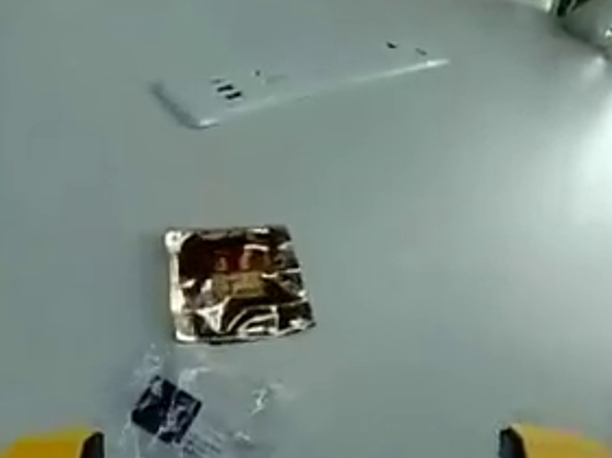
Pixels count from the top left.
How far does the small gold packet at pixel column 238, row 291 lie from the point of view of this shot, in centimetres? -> Around 20.5 cm.
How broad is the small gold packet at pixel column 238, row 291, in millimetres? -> About 61 mm.
